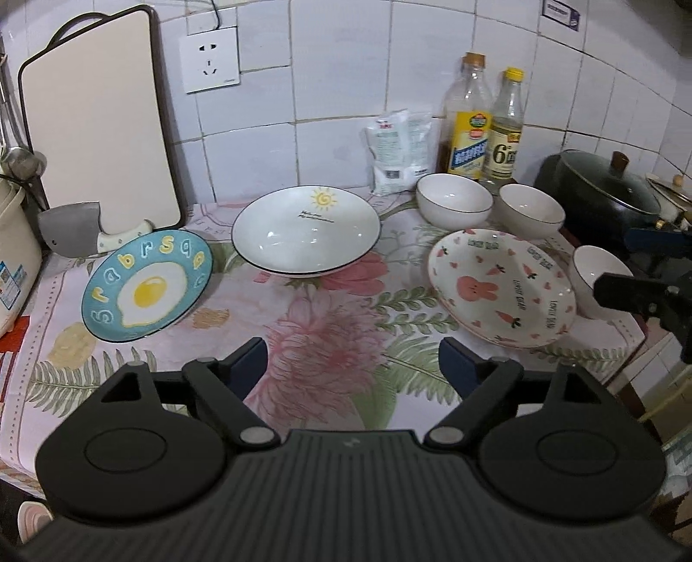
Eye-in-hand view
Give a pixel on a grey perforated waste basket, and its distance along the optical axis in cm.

Not in this picture

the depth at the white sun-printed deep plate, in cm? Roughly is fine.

46 cm

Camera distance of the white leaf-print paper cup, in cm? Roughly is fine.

No white leaf-print paper cup in this image

